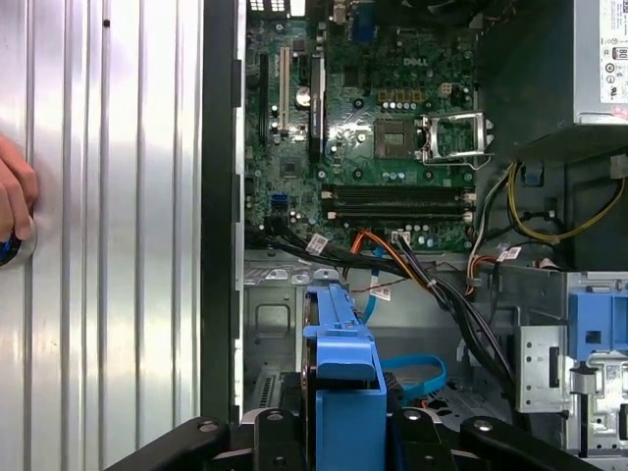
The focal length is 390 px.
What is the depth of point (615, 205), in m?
0.350
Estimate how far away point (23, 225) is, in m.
0.383
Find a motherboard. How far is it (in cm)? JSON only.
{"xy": [340, 95], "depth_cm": 41.0}
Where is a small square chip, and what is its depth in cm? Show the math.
Pixel: (395, 142)
Endpoints: (374, 139), (414, 139)
Apparent size = 414 − 374 = 40 px
Physical size ≈ 4.3 cm
Distance from the camera = focal length × physical size ÷ apparent size = 390 × 4.3 ÷ 40 = 41.9 cm
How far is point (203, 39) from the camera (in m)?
0.249
